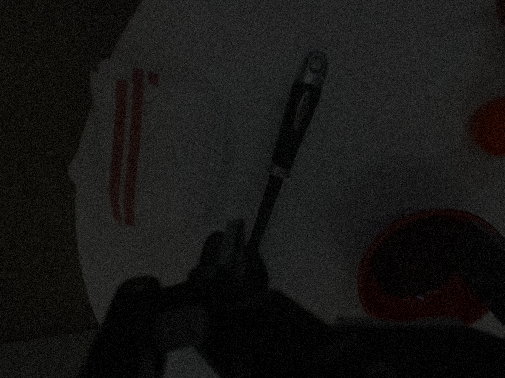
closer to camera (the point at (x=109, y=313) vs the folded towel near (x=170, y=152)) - the point at (x=109, y=313)
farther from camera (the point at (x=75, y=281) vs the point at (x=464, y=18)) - the point at (x=75, y=281)
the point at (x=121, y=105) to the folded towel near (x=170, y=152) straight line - 60 mm
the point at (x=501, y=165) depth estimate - 416 mm
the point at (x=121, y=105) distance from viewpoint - 359 mm
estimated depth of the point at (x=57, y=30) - 1187 mm
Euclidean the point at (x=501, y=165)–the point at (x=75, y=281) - 1501 mm
